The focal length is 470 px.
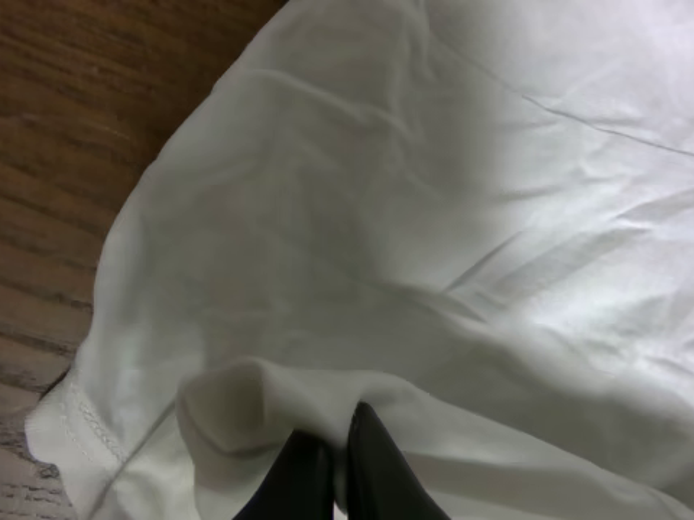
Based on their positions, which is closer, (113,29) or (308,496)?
(308,496)

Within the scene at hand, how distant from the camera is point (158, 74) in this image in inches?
4.78

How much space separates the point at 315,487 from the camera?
2.45 inches

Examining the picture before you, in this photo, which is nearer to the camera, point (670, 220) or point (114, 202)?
point (114, 202)

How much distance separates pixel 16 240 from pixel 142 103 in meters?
0.05

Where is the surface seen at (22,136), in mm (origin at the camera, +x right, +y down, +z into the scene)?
(-80, -31, 114)

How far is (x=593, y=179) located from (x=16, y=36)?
0.16m

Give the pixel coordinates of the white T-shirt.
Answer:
(454, 217)

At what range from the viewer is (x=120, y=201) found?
12.1 cm

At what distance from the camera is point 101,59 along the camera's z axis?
0.12m

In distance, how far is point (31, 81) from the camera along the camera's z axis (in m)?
0.11

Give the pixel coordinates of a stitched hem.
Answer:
[84,419]

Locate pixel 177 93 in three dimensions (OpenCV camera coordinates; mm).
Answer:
(-45, -44, 123)

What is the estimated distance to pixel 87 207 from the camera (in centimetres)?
11.9

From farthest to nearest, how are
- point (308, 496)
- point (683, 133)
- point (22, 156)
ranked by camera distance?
point (683, 133) > point (22, 156) > point (308, 496)

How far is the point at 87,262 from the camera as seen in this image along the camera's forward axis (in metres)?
0.12

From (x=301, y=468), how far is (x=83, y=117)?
0.10 m

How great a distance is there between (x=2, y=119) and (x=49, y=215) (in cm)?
2.5

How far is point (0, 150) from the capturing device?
0.11 m
